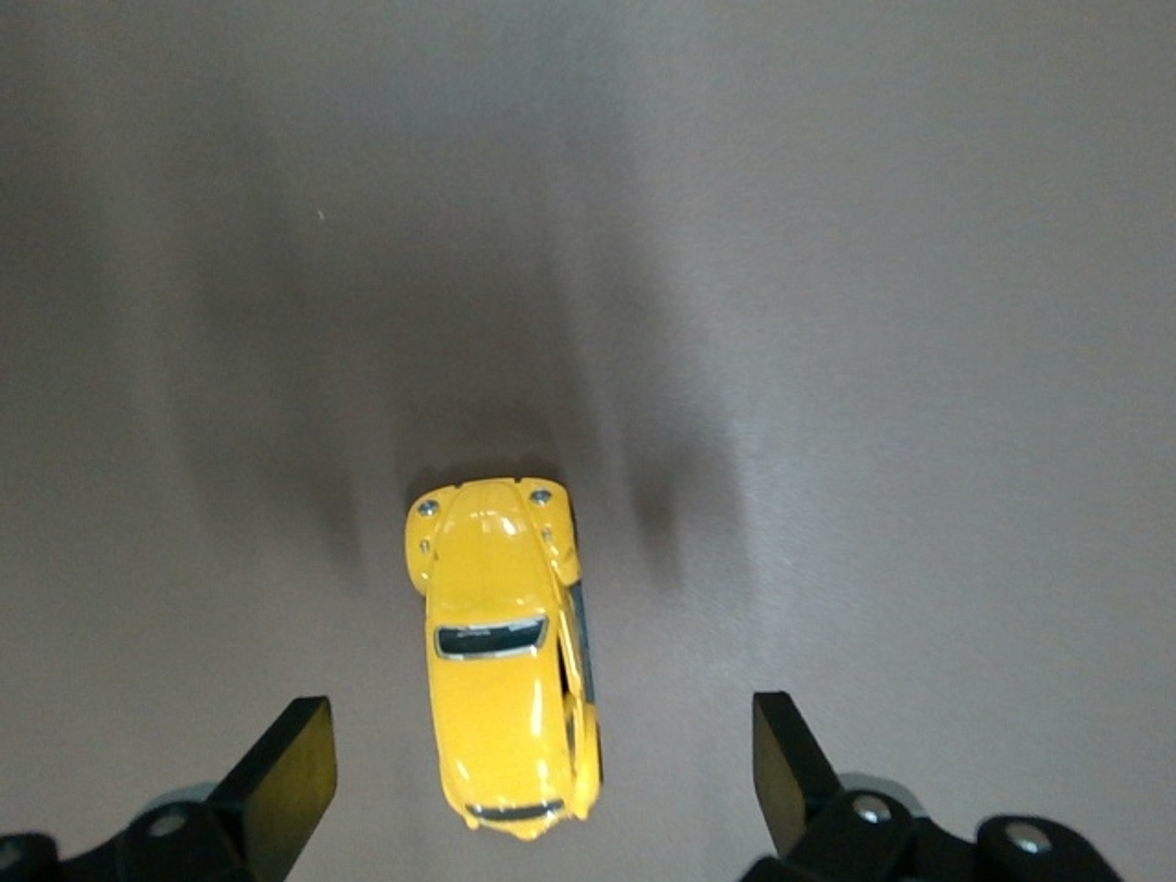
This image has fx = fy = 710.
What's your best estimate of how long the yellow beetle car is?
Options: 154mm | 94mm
94mm
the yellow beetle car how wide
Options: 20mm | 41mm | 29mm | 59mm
41mm
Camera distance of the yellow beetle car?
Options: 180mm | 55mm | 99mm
180mm
